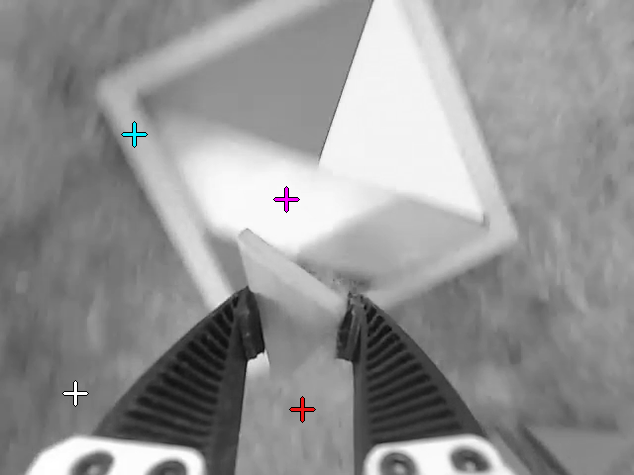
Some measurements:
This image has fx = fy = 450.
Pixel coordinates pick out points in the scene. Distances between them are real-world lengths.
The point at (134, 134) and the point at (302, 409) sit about 5.1in from each other.
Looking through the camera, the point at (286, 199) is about 6.9in away.
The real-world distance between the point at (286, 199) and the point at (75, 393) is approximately 4.6in.
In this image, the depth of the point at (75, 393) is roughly 7.2in.
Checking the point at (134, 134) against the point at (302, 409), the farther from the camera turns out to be the point at (302, 409).
